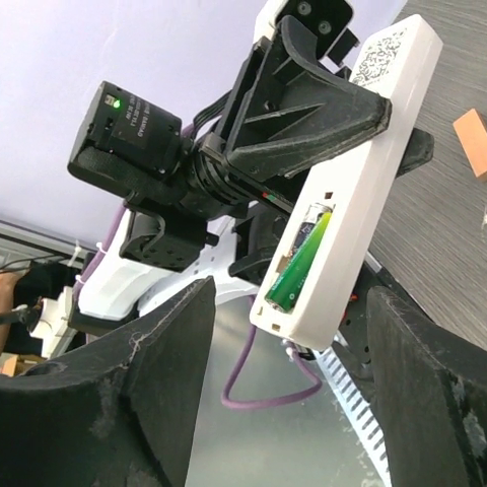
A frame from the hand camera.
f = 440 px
- Do you know how far the fingertips are from the block near (476, 139)? (in cm) Number only.
= 33.7
